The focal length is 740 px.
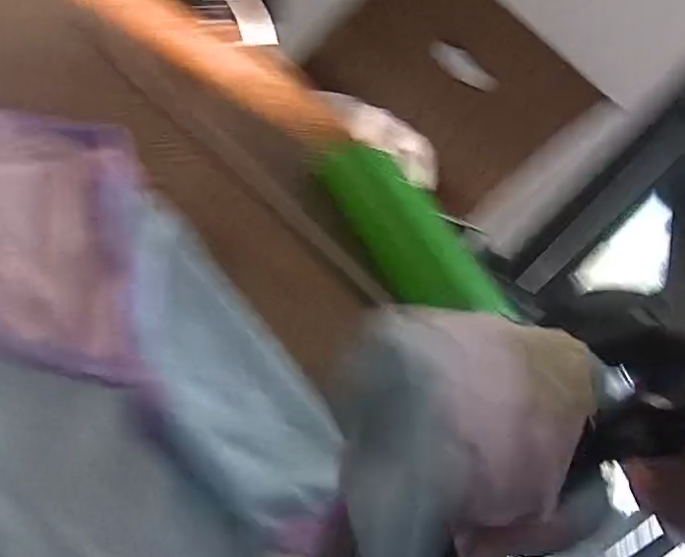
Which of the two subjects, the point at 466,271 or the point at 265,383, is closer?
the point at 265,383

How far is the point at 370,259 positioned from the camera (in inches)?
17.67

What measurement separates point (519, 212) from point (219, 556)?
1215mm

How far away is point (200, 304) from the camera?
29.3 cm

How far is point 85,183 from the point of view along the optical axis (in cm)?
30.1

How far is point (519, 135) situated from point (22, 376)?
87.1 cm

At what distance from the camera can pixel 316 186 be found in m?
0.48

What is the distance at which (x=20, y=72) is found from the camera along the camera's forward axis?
33.9 centimetres

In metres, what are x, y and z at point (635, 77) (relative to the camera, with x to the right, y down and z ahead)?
(0.524, -0.379, 1.222)

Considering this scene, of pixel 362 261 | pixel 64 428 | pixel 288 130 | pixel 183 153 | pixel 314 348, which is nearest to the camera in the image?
pixel 64 428

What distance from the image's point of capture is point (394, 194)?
1.564 ft

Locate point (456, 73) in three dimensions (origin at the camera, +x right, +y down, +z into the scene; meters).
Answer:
(0.158, -0.297, 1.011)

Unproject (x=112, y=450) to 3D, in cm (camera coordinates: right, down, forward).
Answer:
(-7.0, 5.0, 20.9)

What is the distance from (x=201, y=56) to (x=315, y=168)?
13.0cm

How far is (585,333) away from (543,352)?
131 millimetres

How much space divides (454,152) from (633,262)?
1.776 ft

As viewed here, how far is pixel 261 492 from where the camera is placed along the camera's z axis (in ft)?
0.76

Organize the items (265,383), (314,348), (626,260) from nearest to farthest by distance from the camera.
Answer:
(265,383) < (314,348) < (626,260)

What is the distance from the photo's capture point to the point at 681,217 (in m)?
0.32

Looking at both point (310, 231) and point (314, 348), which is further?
point (310, 231)

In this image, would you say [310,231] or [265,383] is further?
[310,231]

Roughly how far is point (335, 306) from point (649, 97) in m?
1.08

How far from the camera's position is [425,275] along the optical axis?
44.1 cm
